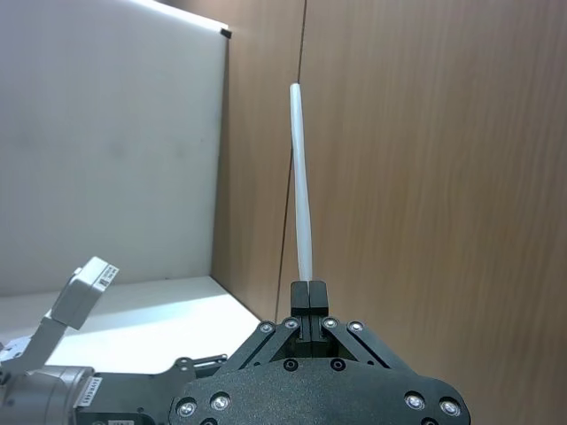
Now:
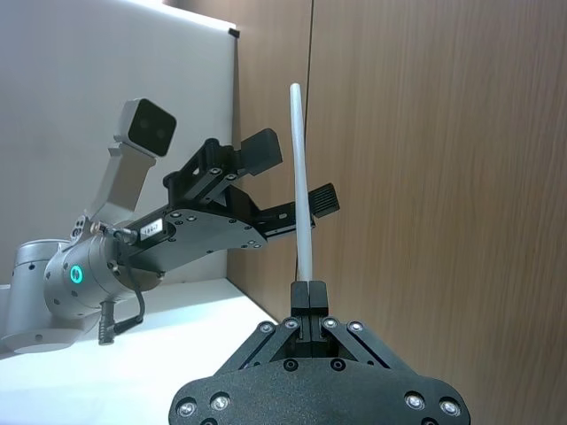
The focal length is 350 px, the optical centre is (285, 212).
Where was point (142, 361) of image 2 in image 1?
[124, 356]
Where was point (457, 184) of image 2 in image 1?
[436, 191]
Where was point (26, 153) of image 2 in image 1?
[10, 144]
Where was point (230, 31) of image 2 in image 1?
[222, 31]
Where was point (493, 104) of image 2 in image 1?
[470, 118]
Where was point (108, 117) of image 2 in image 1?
[96, 111]
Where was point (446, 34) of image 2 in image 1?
[429, 48]
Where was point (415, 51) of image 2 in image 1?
[401, 63]
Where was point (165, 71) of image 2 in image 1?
[155, 68]
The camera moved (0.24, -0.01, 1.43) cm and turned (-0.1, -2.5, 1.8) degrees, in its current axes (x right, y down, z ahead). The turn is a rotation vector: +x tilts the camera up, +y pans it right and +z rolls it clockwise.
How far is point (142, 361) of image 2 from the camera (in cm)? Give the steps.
Match in image 1: (124, 356)
Lens distortion: small
Without the rotation = (124, 356) rotated by (0.1, 2.5, -1.8) degrees = (147, 357)
Disparity in x = 147 − 142 = 5 px, too small to triangulate
Depth by eye ≈ 58.6 cm
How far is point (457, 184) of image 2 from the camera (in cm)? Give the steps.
Match in image 1: (436, 191)
Lens distortion: small
Without the rotation = (436, 191) rotated by (0.1, 2.5, -1.8) degrees = (454, 185)
Disparity in x = 454 − 457 = -3 px, too small to triangulate
Depth by eye ≈ 38.5 cm
